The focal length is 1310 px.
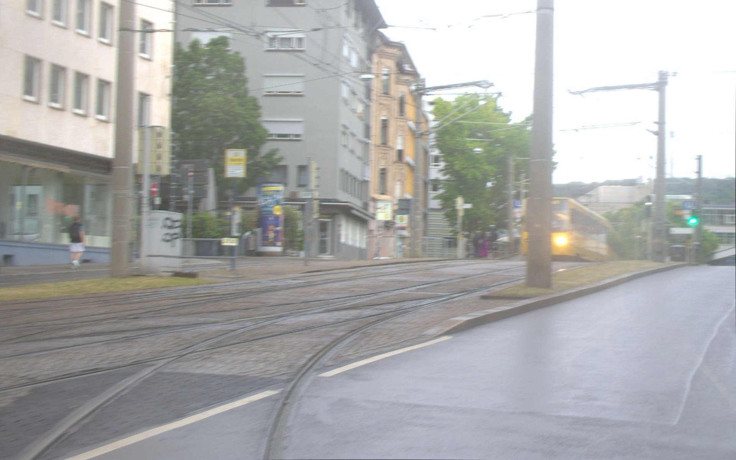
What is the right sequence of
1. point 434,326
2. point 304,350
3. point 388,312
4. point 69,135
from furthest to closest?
1. point 69,135
2. point 388,312
3. point 434,326
4. point 304,350

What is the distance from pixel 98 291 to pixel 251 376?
540 inches

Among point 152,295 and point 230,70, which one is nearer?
point 152,295

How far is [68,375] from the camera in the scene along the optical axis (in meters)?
11.8

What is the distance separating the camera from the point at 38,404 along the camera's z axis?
10112mm

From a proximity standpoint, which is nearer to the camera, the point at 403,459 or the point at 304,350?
the point at 403,459

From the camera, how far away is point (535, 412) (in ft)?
34.6

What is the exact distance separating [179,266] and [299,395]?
2026 cm

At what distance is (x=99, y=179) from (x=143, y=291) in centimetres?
2262

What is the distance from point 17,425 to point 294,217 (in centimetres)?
6080

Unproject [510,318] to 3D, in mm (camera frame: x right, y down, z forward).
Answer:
(2188, 1395, 19845)

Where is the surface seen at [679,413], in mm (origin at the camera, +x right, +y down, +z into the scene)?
(2595, 1548, 10866)

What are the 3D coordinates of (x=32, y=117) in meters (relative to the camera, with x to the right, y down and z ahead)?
(-10.63, -3.42, 41.95)

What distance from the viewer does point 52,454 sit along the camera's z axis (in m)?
7.99

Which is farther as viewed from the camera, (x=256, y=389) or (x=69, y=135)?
(x=69, y=135)

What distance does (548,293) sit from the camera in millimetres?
24540

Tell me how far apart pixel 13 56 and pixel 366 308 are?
75.2ft

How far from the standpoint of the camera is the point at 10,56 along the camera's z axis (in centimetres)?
4059

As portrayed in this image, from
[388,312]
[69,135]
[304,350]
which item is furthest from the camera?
[69,135]

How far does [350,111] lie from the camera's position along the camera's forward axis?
78.1 metres

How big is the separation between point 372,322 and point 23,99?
25.8 meters

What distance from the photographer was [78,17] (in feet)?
146

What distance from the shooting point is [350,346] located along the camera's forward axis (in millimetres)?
15253
